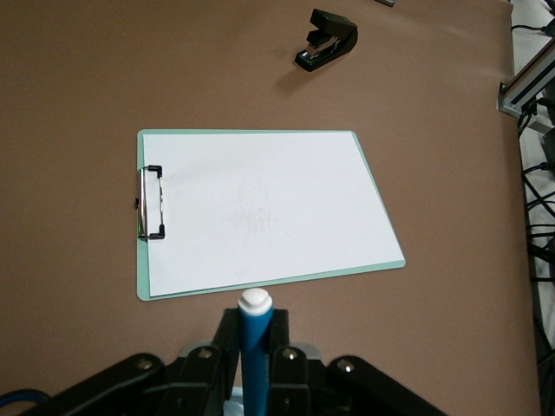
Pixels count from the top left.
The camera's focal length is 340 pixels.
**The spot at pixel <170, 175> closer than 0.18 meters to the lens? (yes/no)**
no

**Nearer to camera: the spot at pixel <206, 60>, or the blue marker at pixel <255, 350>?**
the blue marker at pixel <255, 350>

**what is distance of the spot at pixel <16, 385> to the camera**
0.271 meters

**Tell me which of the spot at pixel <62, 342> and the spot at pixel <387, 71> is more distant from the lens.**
the spot at pixel <387, 71>

